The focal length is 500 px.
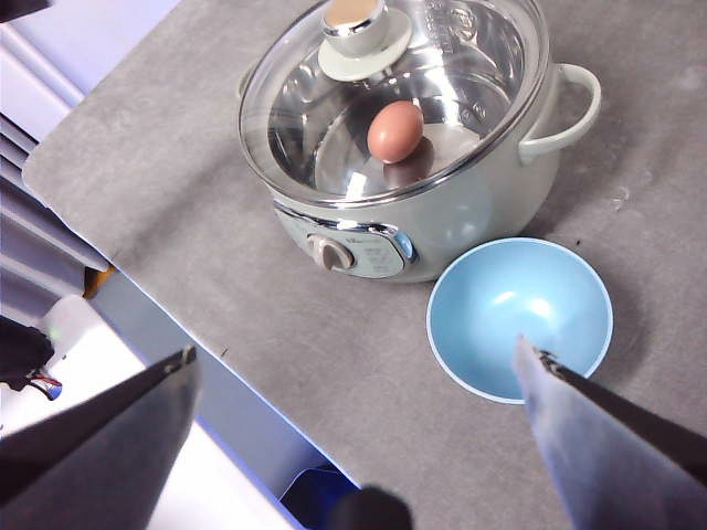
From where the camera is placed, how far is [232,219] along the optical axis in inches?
21.60

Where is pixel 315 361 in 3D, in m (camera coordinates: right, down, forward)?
(-0.041, 0.085, 0.432)

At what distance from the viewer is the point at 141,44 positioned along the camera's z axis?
0.81 meters

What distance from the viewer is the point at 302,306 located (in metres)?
0.46

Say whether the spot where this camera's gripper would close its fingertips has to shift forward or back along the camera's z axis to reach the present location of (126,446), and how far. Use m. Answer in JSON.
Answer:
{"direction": "back", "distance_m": 0.039}

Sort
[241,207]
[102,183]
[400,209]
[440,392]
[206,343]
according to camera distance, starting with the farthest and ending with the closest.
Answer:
1. [102,183]
2. [241,207]
3. [206,343]
4. [440,392]
5. [400,209]

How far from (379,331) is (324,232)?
110 millimetres

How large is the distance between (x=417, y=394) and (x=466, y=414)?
1.60 inches

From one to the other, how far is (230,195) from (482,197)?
32.6 centimetres

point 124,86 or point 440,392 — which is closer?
point 440,392

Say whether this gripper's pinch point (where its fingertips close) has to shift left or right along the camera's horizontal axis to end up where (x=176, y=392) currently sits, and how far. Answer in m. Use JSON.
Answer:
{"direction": "left", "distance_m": 0.042}

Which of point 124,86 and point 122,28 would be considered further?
point 122,28

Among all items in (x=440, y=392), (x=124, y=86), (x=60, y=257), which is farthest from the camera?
(x=60, y=257)

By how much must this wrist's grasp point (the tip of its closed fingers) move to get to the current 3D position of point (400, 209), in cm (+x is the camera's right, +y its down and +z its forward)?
(2.5, -6.2, 19.6)

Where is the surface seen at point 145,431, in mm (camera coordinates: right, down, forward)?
(-44, 34, 101)

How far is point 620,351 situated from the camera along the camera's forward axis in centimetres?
35.8

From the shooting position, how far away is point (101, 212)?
625mm

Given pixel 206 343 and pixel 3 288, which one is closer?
pixel 206 343

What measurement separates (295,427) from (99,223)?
15.11 inches

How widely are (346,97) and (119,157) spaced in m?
0.36

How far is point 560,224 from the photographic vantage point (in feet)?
1.38

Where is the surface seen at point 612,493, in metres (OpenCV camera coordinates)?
(0.047, 0.043, 0.094)

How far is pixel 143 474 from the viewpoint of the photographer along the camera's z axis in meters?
0.10

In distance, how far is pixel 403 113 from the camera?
41.8cm

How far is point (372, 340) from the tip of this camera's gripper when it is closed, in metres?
0.29

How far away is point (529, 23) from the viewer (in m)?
0.35

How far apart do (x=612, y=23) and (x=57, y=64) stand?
1.34 metres
